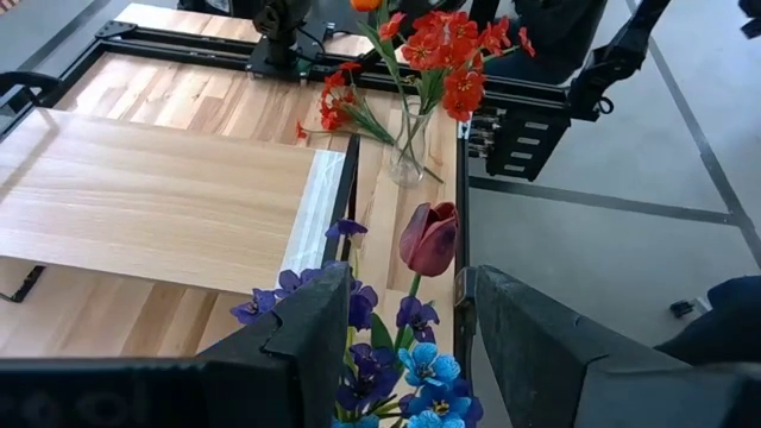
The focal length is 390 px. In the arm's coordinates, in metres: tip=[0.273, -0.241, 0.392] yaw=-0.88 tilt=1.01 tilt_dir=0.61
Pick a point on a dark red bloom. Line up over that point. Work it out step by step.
Dark red bloom: at (429, 235)
Where the gripper would land: (371, 399)
Error right in the picture ~ 0.028 m
Error up in the picture ~ 0.077 m
Picture right, in the arm's axes = (cos(yaw), sin(yaw)) = (cos(-0.88), sin(-0.88)) = (0.637, -0.771)
Picture up, in the arm's axes = (-sin(yaw), cos(yaw)) = (0.771, 0.637)
Move = error right * picture right + error up * picture up = 0.028 * (0.637, -0.771) + 0.077 * (0.771, 0.637) = (0.077, 0.027) m
Goal = tip + move = (0.273, -0.241) + (0.077, 0.027) = (0.350, -0.214) m
Length of the move = sqrt(0.077**2 + 0.027**2) = 0.082 m
Already lined up (within 0.02 m)? 0.082 >= 0.02, so no
